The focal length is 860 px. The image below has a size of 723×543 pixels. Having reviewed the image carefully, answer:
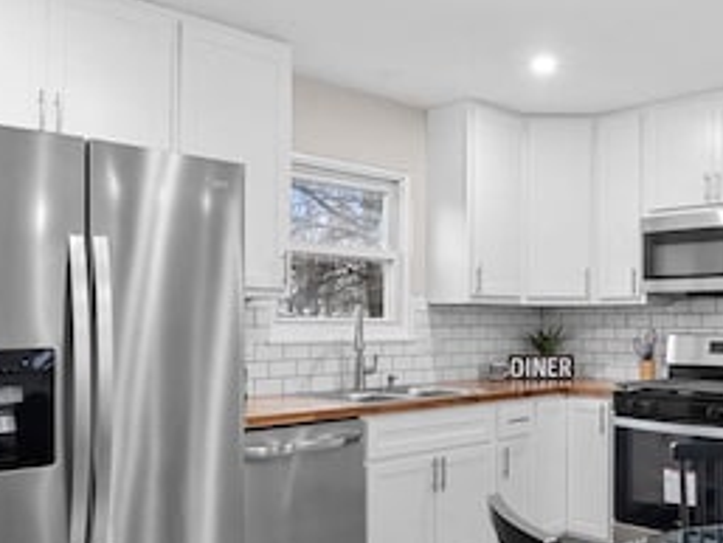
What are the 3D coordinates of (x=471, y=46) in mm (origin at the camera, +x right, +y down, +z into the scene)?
(486, -968, 3730)

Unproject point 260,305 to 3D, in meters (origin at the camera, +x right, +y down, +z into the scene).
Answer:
(-0.45, 0.16, 4.03)

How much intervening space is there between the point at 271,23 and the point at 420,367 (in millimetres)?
2024

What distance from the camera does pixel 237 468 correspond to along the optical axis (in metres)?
2.88

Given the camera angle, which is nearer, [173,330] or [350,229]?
[173,330]

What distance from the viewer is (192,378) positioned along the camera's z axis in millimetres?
2767

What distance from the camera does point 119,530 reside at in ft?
8.55

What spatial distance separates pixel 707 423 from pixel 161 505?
7.96 ft

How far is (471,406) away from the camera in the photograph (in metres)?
4.04

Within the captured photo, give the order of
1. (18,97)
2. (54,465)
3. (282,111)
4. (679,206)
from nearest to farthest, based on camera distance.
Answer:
(54,465) → (18,97) → (282,111) → (679,206)

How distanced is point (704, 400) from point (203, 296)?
233 cm

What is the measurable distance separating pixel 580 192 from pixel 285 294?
198cm

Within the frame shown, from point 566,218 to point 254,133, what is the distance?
2.02 m

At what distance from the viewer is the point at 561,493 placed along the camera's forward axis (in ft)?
14.4

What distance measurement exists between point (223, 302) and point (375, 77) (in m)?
1.80

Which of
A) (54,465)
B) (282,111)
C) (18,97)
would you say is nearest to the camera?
(54,465)

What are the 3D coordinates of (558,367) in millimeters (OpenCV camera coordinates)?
(1162, 561, 4932)

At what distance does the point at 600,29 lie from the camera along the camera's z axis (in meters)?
3.45

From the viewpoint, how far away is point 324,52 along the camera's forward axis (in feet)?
12.7

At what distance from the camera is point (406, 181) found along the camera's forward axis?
471cm

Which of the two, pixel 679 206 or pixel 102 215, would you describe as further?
pixel 679 206

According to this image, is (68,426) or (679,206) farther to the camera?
(679,206)

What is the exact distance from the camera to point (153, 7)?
3314 mm
